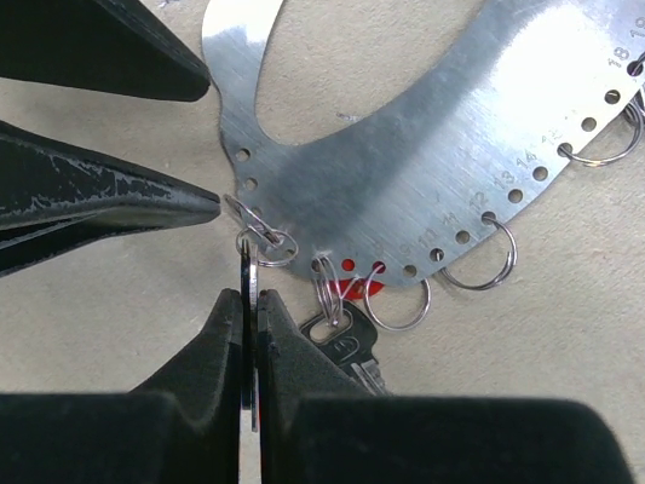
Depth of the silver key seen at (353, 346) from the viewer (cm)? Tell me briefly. 17.8 centimetres from the camera.
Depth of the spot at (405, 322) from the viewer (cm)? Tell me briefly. 17.8 centimetres from the camera.
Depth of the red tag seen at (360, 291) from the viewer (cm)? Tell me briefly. 17.6 centimetres from the camera.
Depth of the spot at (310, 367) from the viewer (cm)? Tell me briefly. 8.9 centimetres from the camera.
